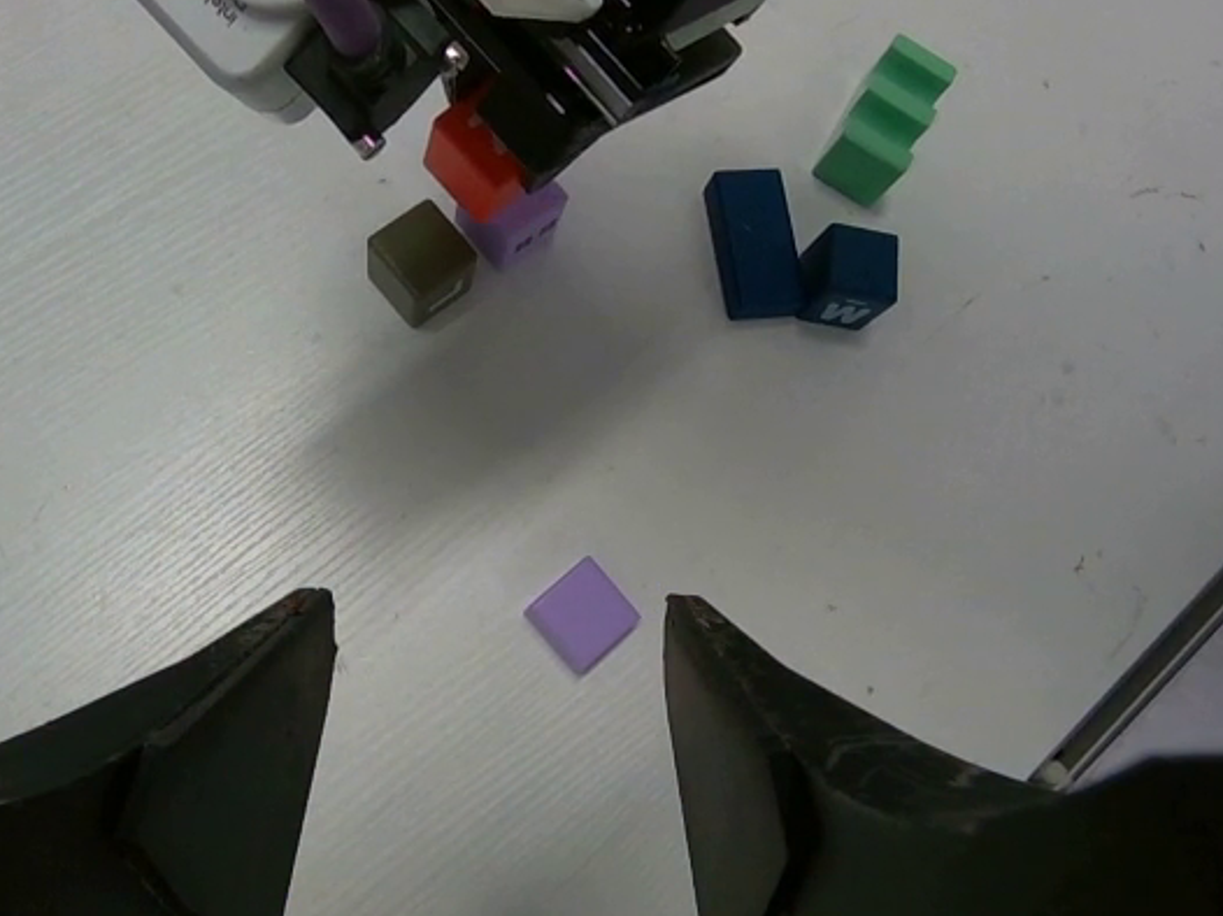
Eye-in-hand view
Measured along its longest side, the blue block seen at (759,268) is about 0.06m.
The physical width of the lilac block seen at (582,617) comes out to 0.03m.
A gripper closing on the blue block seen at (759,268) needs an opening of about 0.03m.
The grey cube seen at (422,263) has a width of 0.04m.
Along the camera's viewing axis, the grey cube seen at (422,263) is 0.33m out.
